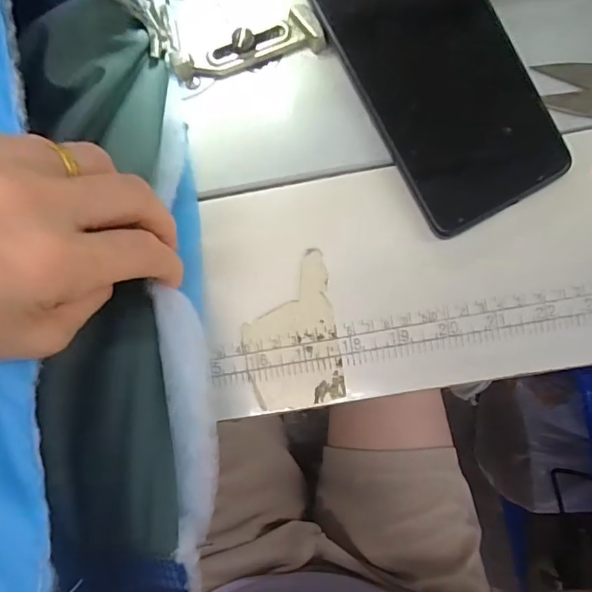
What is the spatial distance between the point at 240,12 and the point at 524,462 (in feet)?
2.186

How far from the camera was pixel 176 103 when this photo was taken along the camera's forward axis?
0.912ft

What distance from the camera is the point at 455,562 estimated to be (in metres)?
0.373

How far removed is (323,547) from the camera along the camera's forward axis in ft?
1.318

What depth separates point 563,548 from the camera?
2.150 feet

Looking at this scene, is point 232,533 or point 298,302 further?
point 232,533

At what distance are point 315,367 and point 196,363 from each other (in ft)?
0.209

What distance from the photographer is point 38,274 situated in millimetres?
173

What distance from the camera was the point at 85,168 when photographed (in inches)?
8.17

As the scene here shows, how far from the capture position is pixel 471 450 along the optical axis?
2.751ft

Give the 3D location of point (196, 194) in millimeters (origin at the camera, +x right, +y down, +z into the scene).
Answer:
(-52, -51, 274)

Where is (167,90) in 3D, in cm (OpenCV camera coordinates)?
(-6.6, -10.4, 27.9)

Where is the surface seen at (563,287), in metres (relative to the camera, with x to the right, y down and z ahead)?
(0.142, -0.003, 0.237)

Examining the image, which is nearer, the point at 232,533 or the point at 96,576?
the point at 96,576

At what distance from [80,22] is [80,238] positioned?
0.138 m

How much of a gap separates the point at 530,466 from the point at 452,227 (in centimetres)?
56.3

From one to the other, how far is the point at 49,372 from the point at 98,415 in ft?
0.120

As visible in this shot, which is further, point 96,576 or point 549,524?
point 549,524

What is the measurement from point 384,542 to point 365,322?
0.823 feet

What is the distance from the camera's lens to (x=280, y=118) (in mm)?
278

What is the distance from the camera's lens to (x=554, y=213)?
0.804 ft

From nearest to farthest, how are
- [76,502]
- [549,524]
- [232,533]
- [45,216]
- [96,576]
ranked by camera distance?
1. [45,216]
2. [96,576]
3. [76,502]
4. [232,533]
5. [549,524]

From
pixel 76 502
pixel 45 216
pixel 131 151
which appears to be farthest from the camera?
pixel 131 151
